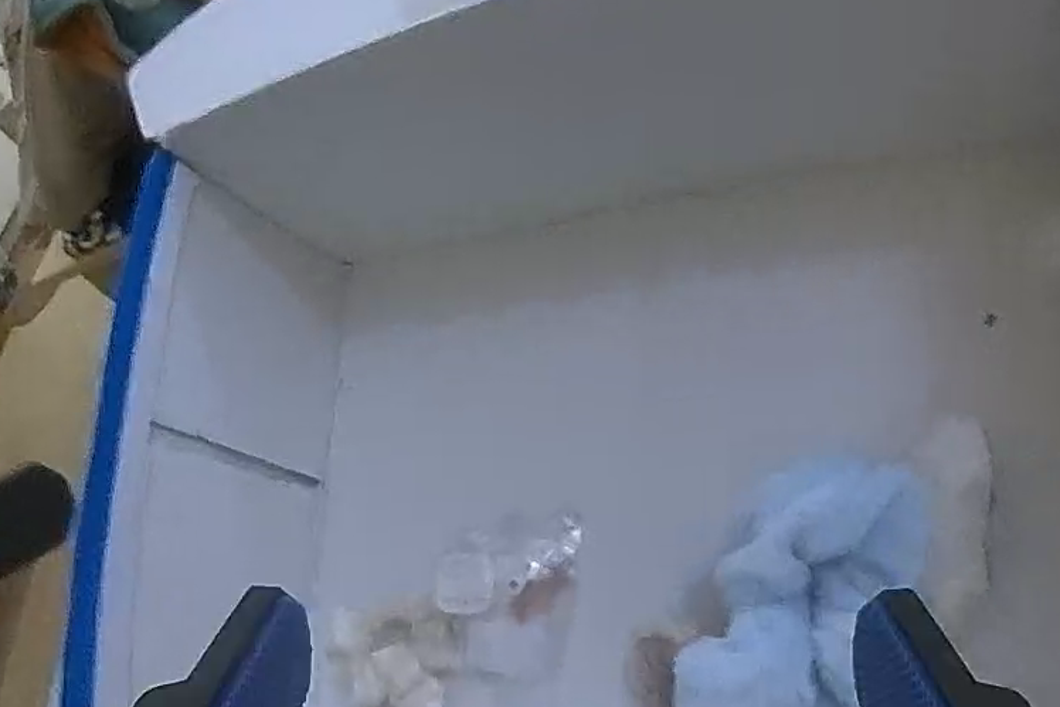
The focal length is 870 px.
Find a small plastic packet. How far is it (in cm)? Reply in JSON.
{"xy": [503, 578], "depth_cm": 31.2}
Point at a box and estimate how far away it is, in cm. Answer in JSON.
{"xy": [754, 111], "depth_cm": 27.7}
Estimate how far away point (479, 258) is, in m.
0.368
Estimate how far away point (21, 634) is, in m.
1.239
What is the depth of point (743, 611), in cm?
23.4
